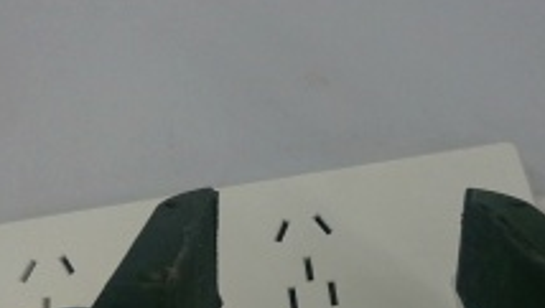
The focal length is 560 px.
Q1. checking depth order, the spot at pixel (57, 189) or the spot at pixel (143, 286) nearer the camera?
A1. The spot at pixel (143, 286) is the nearer one.

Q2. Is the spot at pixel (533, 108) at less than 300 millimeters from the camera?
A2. Yes

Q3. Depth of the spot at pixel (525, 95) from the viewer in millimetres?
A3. 219 millimeters from the camera.

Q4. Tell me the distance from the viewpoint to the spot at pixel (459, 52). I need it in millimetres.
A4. The camera is 232 millimeters from the spot at pixel (459, 52).

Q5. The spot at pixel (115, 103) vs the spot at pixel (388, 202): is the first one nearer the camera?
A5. No

